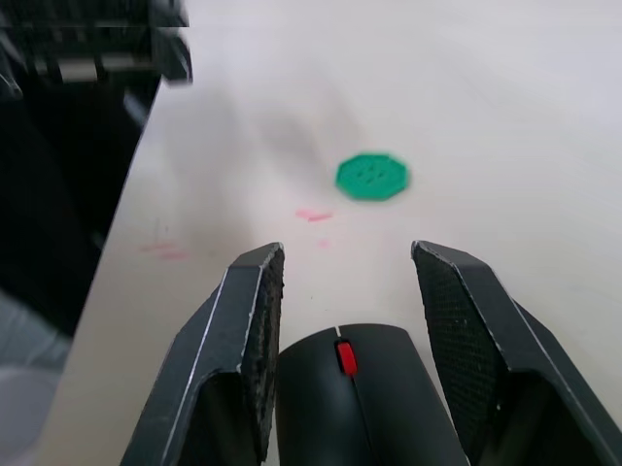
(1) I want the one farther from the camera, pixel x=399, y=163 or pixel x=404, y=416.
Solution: pixel x=399, y=163
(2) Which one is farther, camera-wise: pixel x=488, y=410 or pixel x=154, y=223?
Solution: pixel x=154, y=223
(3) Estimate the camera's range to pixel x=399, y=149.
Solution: 10 in
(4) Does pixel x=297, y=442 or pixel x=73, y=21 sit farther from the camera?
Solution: pixel x=73, y=21
